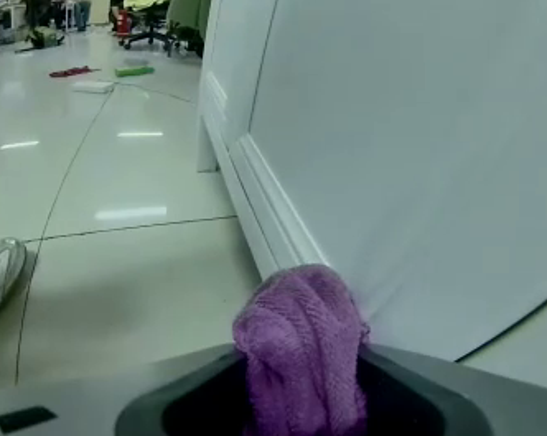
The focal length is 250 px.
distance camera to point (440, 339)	6.6 centimetres
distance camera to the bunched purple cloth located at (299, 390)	7.9 centimetres
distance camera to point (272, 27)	17.2 centimetres
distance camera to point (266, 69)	19.1 centimetres
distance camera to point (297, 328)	9.2 centimetres
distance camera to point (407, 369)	6.9 centimetres
